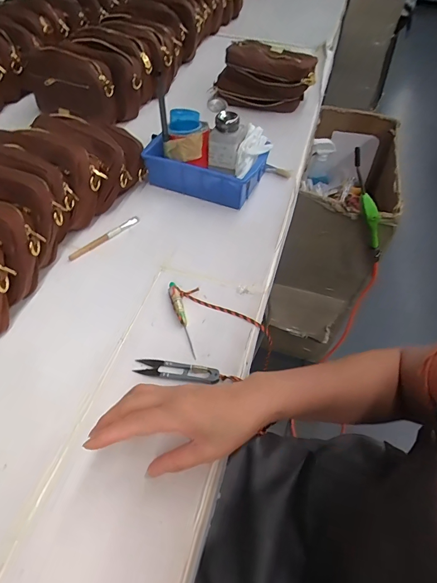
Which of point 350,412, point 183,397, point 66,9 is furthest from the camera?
point 66,9

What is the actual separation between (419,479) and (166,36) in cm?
100.7

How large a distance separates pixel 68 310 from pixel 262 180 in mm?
404

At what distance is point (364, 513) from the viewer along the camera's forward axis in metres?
0.488

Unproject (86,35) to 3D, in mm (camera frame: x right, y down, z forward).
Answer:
(-291, -564, 780)

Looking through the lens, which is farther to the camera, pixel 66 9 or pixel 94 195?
pixel 66 9

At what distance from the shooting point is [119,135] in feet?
2.097

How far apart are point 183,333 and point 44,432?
0.189 metres

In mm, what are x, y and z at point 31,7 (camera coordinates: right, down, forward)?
(-469, -712, 888)

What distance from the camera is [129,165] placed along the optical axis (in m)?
0.611

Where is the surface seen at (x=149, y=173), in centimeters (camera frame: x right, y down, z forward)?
(-12.4, -21.3, 63.9)

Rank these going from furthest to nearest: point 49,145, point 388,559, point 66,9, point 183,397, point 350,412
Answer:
point 66,9, point 49,145, point 388,559, point 350,412, point 183,397

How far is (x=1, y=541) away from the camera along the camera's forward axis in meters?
0.322

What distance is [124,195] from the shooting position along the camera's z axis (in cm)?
61.0

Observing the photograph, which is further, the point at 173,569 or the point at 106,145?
the point at 106,145

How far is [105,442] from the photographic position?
29.9 centimetres

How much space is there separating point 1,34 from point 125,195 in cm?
59.4

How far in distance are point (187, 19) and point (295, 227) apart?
662mm

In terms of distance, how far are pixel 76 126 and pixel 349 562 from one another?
77.3cm

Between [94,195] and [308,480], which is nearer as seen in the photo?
[308,480]

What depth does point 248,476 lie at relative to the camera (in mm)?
525

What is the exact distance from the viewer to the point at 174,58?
0.863 meters

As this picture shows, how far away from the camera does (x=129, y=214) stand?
60.1cm
